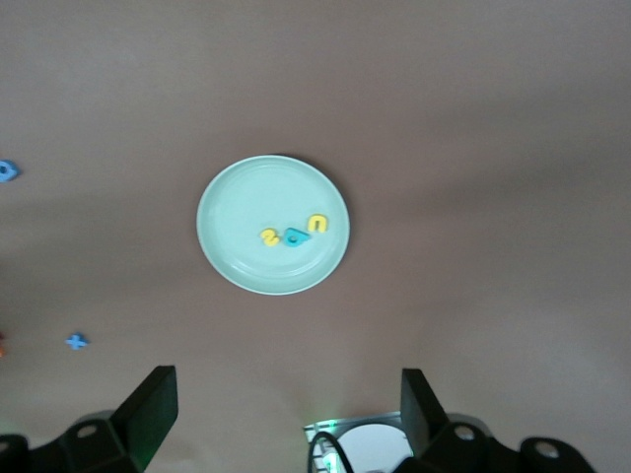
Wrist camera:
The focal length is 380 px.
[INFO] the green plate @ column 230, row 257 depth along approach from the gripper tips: 378 millimetres
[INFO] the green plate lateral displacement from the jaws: left: 109 millimetres
